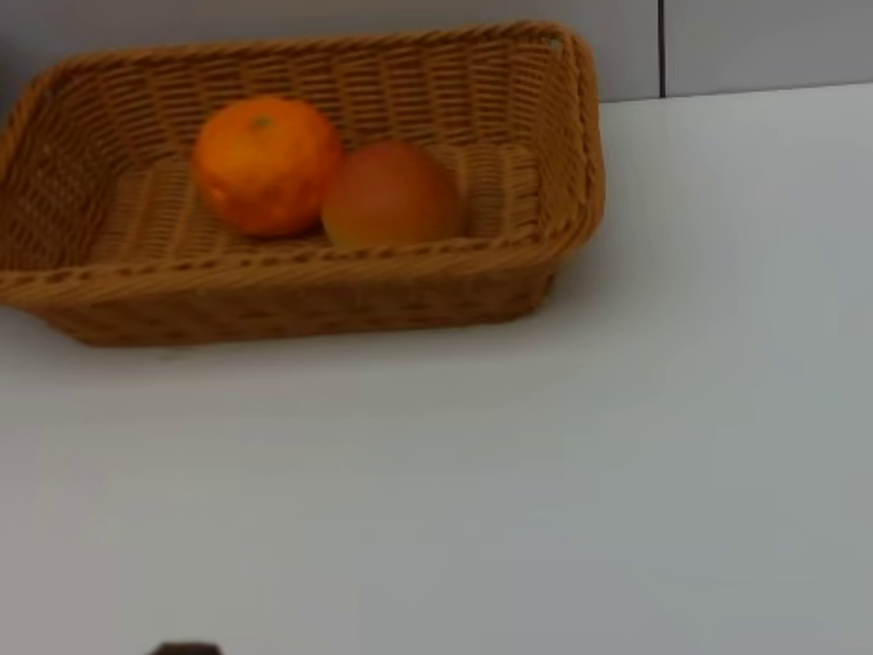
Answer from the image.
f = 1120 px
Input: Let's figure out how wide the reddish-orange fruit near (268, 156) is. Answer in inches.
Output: around 2.6 inches
